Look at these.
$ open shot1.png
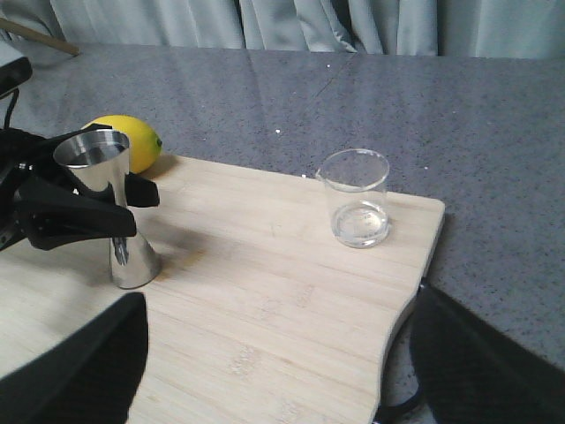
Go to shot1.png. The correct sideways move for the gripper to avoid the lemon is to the right.
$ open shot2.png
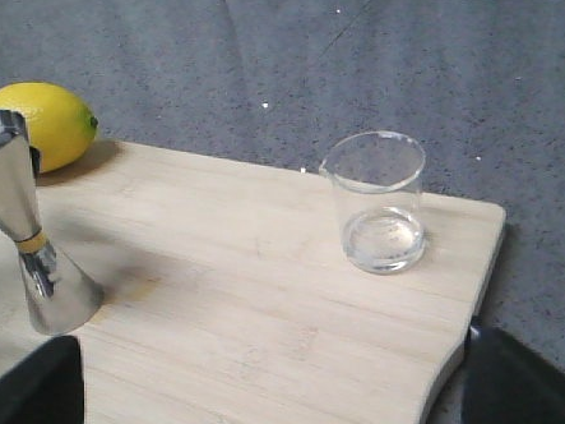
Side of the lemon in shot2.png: left.
